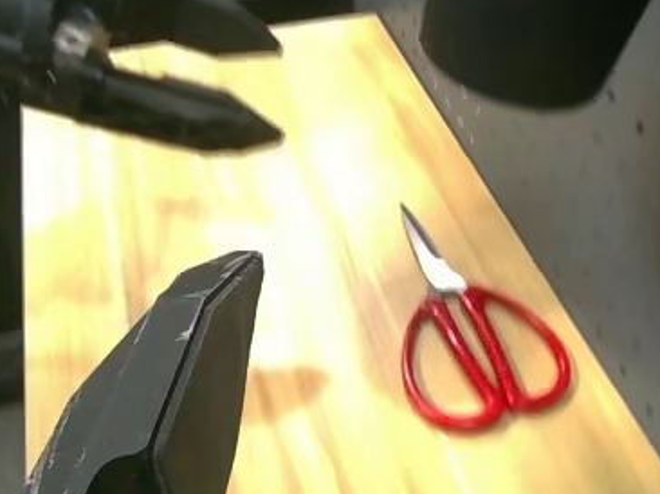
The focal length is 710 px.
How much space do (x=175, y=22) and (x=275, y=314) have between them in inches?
6.38

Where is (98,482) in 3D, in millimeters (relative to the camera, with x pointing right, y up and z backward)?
(-24, -25, -77)

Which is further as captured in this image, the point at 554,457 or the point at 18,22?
the point at 554,457

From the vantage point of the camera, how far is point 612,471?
0.333m

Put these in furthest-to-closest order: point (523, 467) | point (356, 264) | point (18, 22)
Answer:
point (356, 264)
point (523, 467)
point (18, 22)

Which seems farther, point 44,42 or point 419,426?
point 419,426

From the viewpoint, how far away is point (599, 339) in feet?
1.216

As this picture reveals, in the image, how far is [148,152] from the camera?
504 mm

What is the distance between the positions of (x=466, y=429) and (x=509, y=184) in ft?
0.541

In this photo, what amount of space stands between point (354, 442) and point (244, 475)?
0.054 metres

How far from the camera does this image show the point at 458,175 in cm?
48.3

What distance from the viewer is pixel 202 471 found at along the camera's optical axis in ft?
0.310

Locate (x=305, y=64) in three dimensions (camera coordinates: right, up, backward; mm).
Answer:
(-19, 148, -579)

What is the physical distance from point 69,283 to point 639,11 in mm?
342

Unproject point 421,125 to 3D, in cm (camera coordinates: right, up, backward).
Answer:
(6.7, 9.0, -52.1)

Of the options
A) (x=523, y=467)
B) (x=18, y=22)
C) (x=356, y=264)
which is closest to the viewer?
(x=18, y=22)

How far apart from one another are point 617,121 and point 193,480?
280 millimetres

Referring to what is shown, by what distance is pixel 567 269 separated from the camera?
15.30 inches

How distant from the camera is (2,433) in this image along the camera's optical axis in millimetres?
1012

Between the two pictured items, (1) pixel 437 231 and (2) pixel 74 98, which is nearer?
(2) pixel 74 98

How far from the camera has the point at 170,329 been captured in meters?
0.098

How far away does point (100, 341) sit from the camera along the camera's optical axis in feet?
1.296

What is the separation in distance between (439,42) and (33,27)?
6.12 inches
